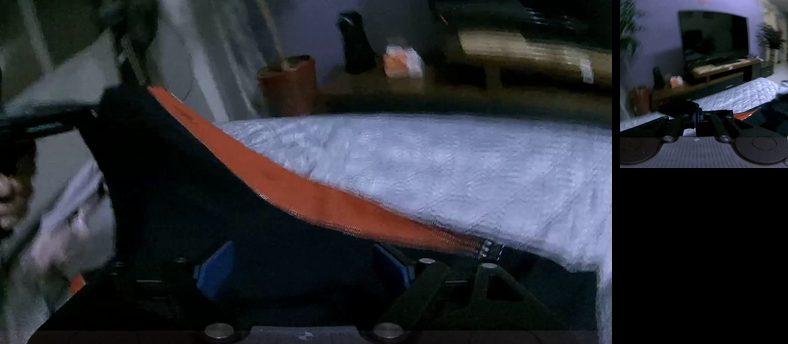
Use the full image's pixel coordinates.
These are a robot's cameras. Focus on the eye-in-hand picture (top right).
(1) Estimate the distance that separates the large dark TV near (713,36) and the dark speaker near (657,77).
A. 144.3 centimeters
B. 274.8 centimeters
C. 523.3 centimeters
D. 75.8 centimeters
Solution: D.
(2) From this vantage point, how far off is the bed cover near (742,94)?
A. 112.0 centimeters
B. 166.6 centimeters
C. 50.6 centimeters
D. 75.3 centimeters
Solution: C.
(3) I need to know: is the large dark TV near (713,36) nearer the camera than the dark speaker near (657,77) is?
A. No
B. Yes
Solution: A.
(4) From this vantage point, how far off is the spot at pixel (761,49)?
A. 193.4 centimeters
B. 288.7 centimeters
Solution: A.
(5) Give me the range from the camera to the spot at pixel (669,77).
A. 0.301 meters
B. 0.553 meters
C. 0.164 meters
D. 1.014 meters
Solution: D.
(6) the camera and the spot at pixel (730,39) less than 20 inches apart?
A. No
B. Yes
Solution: A.
